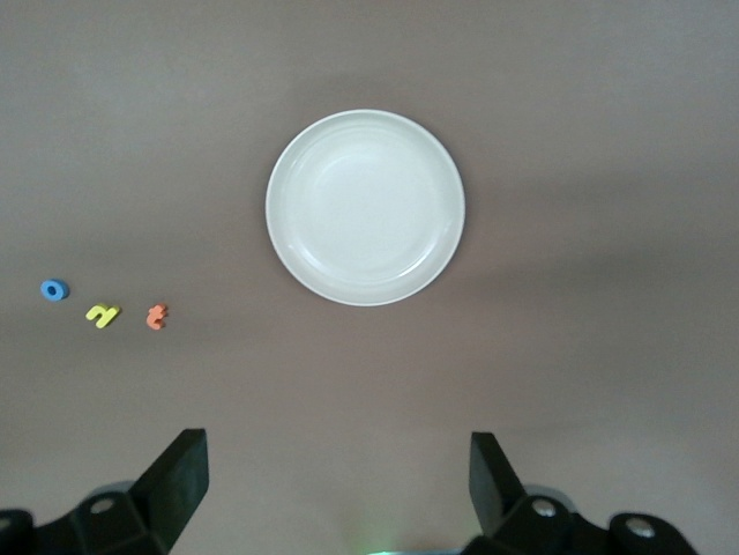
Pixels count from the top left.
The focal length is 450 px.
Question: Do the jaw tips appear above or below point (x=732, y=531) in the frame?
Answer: above

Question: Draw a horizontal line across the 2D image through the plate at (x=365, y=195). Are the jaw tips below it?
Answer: yes

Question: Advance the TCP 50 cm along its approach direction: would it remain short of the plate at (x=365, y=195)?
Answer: no

